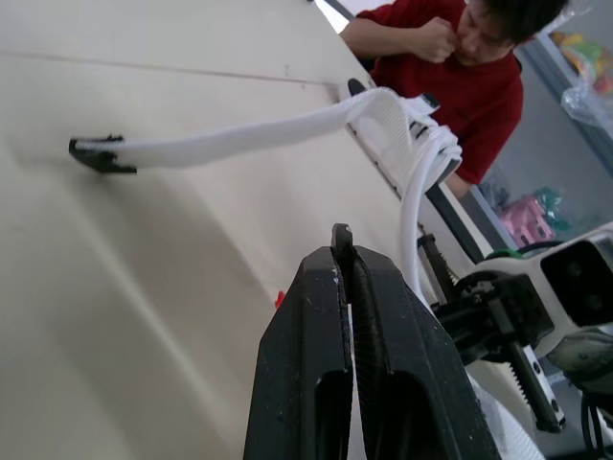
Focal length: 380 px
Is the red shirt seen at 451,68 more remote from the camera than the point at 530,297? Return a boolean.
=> true
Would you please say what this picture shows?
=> A black gripper is held over a pale tabletop with a white strap on it, while a person sits nearby and other robotic equipment stands to the right.
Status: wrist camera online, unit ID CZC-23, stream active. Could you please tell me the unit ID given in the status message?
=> The unit ID is CZC-23.
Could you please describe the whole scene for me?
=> The view is tilted and looks past a gripper onto a pale table, where a white strap with a black end stretches across the surface. A person with dark hair sits at the far edge with a hand raised to their face. On the right there is more black and white robotic equipment, with shelves of colourful items in plastic bags behind it.
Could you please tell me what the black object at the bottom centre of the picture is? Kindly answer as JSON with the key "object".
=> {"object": "closed gripper"}
